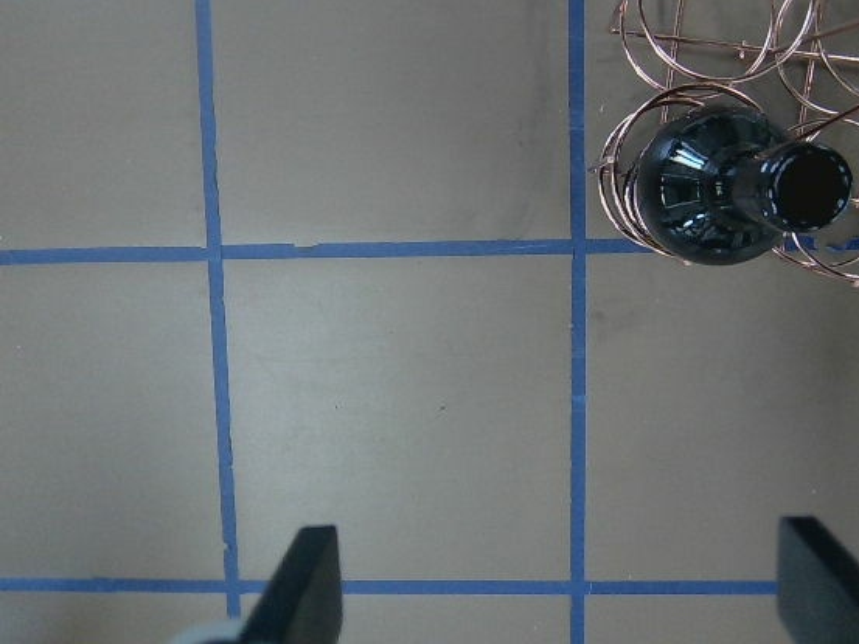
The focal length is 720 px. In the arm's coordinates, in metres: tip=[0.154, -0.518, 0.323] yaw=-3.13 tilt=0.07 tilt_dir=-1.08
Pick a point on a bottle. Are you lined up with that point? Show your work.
Bottle: at (726, 182)
Going straight down, the gripper lands at: (537, 335)
Gap right in the picture ≈ 0.072 m
Gap up in the picture ≈ 0.084 m
Picture right, in the arm's axes = (cos(yaw), sin(yaw)) = (cos(-3.13), sin(-3.13)) = (-1.000, -0.012)
Picture up, in the arm's axes = (-sin(yaw), cos(yaw)) = (0.012, -1.000)
Move = gap right × picture right + gap up × picture up = 0.072 × (-1.000, -0.012) + 0.084 × (0.012, -1.000) = (-0.071, -0.085) m
Goal = tip + move = (0.154, -0.518) + (-0.071, -0.085) = (0.083, -0.603) m
Length of the move = √((-0.071)² + (-0.085)²) = 0.111 m
Lined up (within 0.02 m)? 0.111 ≥ 0.02, so no
